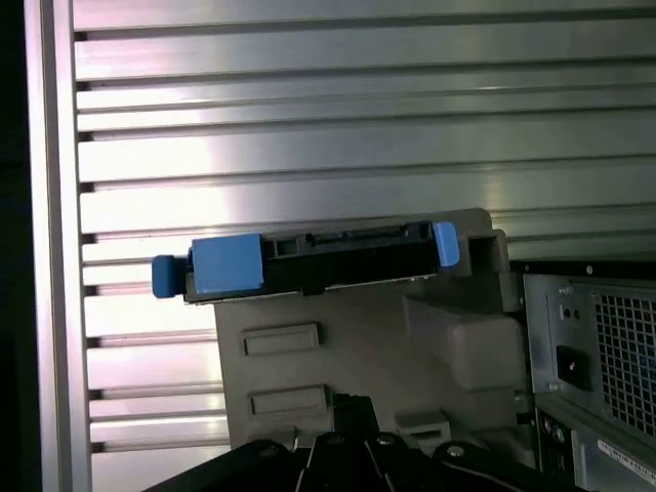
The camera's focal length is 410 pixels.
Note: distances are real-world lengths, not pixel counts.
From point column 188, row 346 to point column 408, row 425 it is 0.17 meters.
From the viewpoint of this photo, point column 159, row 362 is 0.31 meters away.
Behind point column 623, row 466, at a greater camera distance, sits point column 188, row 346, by 0.09 meters.
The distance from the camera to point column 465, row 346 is 0.17 meters.
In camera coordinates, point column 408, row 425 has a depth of 0.29 meters.
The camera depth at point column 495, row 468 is 0.10 meters.
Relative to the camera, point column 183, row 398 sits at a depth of 0.31 meters.
